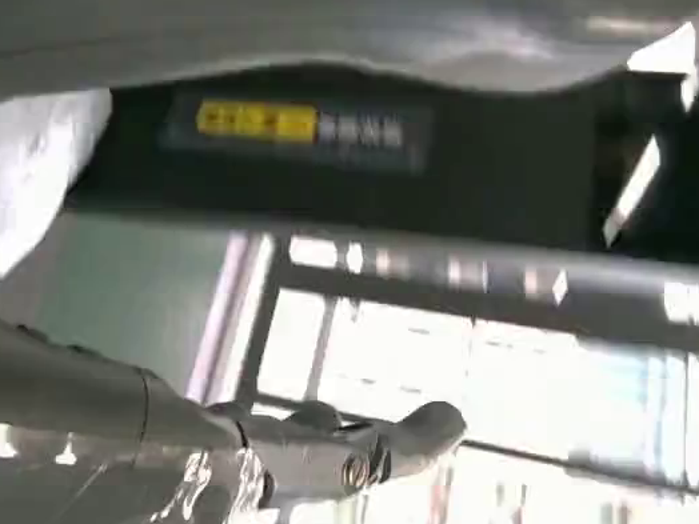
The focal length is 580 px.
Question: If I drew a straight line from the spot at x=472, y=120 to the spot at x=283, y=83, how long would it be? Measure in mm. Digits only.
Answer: 147

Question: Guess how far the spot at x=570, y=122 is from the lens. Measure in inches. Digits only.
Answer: 15.3

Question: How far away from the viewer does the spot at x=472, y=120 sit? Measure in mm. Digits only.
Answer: 401

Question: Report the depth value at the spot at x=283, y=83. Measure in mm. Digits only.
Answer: 440

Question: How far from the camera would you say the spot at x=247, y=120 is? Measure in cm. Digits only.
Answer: 43.3

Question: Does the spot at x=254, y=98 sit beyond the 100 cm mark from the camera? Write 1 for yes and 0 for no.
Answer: 0

